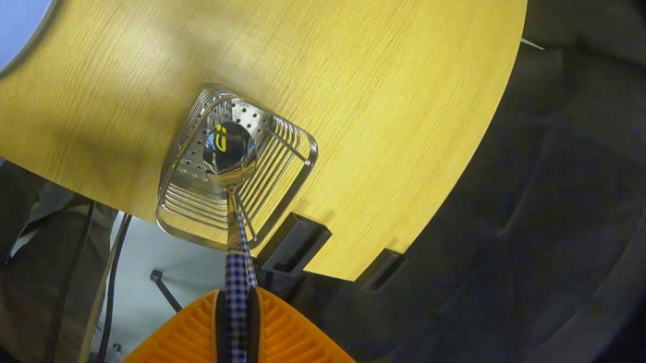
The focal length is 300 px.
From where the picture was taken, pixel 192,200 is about 27.6 cm away.
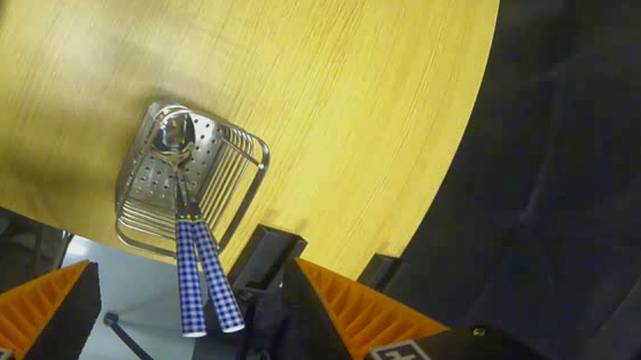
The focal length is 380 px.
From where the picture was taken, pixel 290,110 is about 33.8 cm away.
